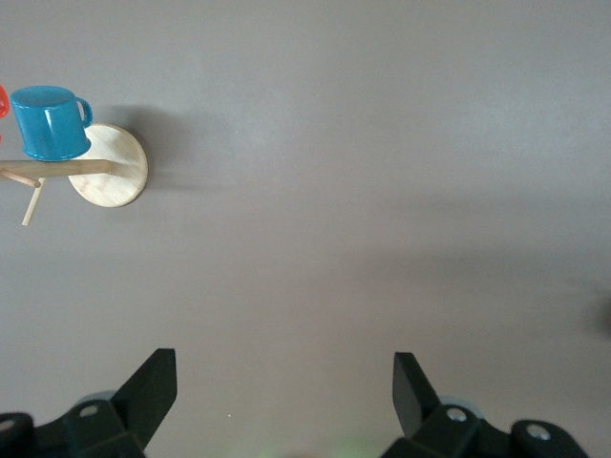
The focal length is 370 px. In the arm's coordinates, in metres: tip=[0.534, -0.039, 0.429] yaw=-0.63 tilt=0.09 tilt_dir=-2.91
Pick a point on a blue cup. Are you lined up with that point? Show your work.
Blue cup: at (48, 114)
Spot straight below the gripper: (318, 229)
Gap right in the picture ≈ -0.306 m
Gap up in the picture ≈ 0.164 m
Picture right, in the arm's axes = (cos(yaw), sin(yaw)) = (cos(-0.63), sin(-0.63)) = (0.808, -0.589)
Picture up, in the arm's axes = (-sin(yaw), cos(yaw)) = (0.589, 0.808)
Move = gap right × picture right + gap up × picture up = -0.306 × (0.808, -0.589) + 0.164 × (0.589, 0.808) = (-0.151, 0.313) m
Goal = tip + move = (0.534, -0.039) + (-0.151, 0.313) = (0.383, 0.274) m
Distance to move = √((-0.151)² + 0.313²) = 0.348 m
Lined up (within 0.02 m)? 0.348 ≥ 0.02, so no
